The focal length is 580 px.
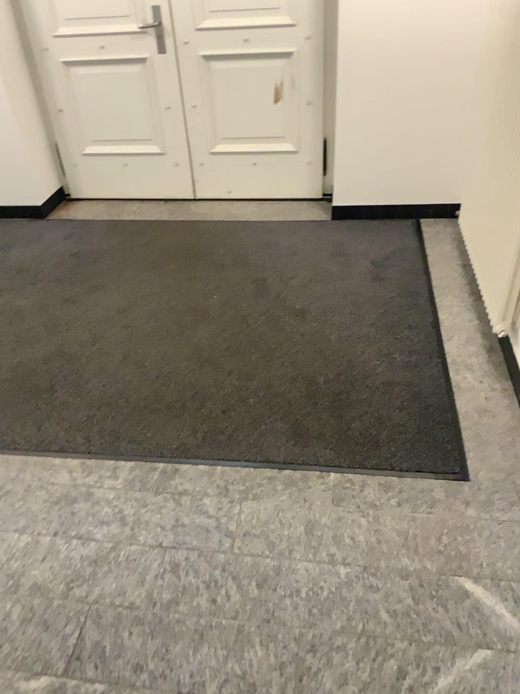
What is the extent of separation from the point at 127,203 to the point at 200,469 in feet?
7.99

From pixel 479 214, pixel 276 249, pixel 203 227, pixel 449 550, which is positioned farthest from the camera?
pixel 203 227

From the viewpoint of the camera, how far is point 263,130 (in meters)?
3.57

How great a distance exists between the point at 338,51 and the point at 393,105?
0.41 meters

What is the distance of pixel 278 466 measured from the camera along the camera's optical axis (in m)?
2.03

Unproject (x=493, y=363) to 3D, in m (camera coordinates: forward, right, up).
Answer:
(2.38, 0.97, -0.10)

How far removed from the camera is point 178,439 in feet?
7.06

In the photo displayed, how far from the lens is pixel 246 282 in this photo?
9.95 feet

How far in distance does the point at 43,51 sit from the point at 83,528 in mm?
2931

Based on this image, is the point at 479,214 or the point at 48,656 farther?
the point at 479,214

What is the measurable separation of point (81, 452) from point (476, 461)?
1.41m

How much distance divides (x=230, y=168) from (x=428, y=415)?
2266 millimetres

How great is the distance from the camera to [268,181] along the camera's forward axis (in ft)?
12.3

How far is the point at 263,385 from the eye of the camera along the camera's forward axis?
2373mm

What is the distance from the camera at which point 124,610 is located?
1632 mm

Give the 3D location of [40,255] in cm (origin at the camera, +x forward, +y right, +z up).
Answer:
(342, -130, 50)

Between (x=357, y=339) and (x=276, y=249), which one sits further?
(x=276, y=249)

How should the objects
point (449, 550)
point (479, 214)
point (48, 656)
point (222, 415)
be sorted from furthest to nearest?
point (479, 214) > point (222, 415) > point (449, 550) > point (48, 656)

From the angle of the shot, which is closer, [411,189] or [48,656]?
[48,656]

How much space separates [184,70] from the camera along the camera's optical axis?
135 inches

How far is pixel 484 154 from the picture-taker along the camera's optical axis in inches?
98.4

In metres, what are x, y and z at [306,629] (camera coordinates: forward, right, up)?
(1.56, 0.13, -0.78)

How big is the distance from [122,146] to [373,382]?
7.94ft
